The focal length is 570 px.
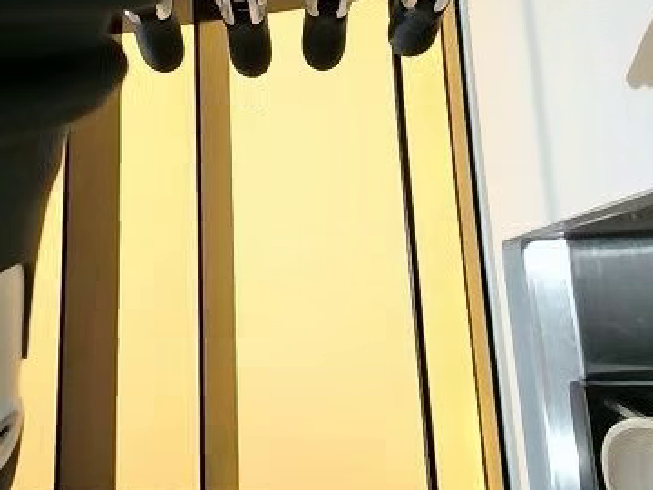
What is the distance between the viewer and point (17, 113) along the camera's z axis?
51 mm

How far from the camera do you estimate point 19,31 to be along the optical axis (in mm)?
49

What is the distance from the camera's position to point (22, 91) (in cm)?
5.1

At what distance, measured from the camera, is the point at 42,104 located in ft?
0.18

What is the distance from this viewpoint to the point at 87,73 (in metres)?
0.06

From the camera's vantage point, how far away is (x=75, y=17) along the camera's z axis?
0.176 ft

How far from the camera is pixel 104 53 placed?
0.06m

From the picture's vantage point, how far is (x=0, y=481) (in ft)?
0.25

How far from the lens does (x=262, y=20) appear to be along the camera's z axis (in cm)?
15.9
